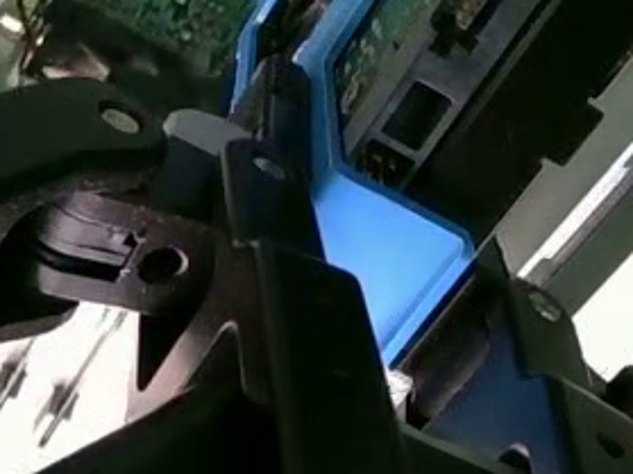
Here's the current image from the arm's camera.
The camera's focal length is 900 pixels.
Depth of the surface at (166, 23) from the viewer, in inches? 17.5 in
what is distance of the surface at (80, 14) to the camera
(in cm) 41.8 cm
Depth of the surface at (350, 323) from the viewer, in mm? 93 mm
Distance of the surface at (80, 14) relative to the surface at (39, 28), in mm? 24 mm
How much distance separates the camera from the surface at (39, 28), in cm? 40.1 cm
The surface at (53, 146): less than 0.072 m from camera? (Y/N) N
